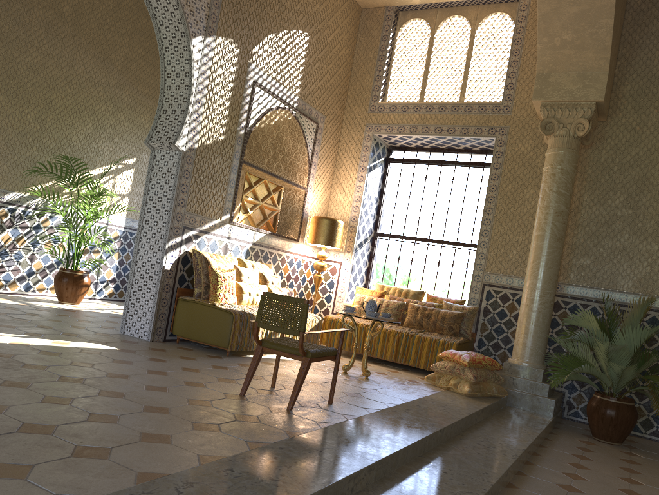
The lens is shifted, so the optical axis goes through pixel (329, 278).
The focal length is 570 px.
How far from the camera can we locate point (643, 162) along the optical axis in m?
10.5

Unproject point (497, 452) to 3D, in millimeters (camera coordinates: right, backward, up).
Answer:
(1952, -6636, -2009)

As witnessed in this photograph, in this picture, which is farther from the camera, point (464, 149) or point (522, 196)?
point (464, 149)

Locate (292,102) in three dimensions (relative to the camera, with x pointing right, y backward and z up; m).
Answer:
(-0.76, -11.65, 3.60)

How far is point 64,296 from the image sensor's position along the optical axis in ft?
40.2

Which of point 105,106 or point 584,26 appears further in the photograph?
point 105,106

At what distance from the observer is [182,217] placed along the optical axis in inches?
370

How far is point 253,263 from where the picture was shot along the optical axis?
1094cm

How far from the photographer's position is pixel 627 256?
34.5 feet

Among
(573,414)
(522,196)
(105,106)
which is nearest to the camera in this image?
(573,414)

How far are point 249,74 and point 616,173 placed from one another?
7.08 metres

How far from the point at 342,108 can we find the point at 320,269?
398cm

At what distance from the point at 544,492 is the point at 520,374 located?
4482 millimetres

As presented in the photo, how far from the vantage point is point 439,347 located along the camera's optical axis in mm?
10665

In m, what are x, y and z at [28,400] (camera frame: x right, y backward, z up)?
(-2.58, -4.88, -1.04)

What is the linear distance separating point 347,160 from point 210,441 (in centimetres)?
982

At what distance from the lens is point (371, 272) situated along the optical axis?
14016 millimetres

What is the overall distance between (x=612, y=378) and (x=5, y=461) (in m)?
8.42

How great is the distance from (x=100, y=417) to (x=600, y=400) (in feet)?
25.3

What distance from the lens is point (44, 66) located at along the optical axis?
1223 centimetres

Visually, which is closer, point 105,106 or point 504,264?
point 504,264

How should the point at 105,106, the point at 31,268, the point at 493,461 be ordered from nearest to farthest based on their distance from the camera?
the point at 493,461 < the point at 31,268 < the point at 105,106

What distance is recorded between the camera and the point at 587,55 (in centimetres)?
992
